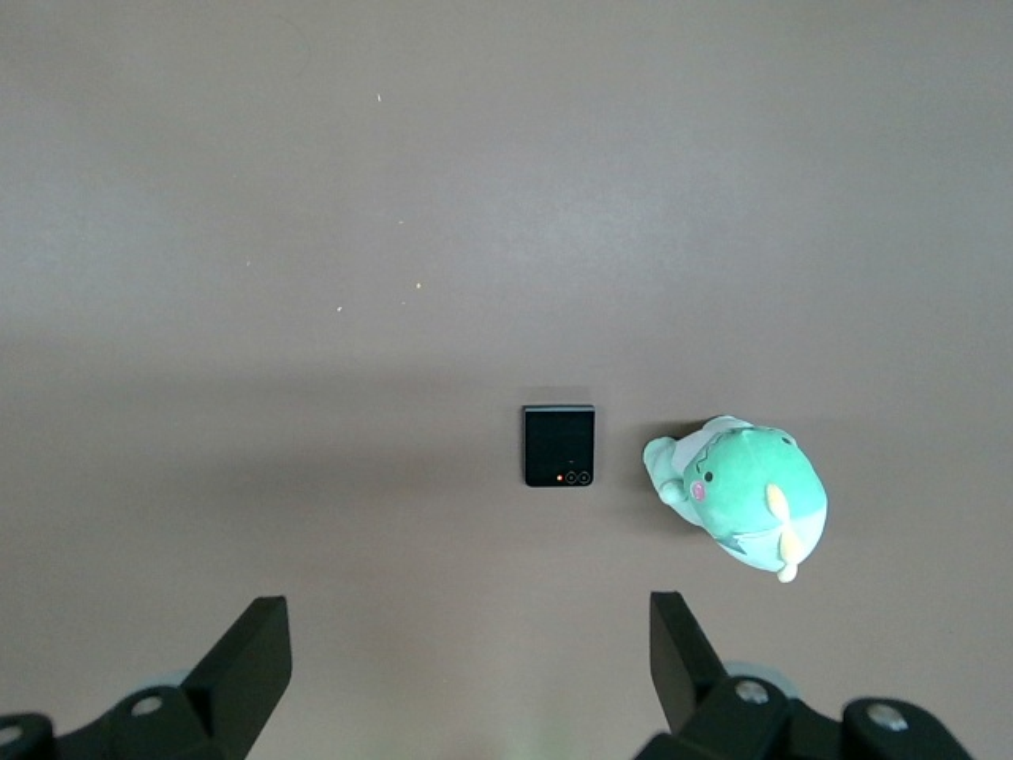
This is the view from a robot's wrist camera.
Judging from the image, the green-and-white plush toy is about 14 cm long.
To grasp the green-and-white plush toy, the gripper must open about 10 cm.
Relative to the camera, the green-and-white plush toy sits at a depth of 46 cm.
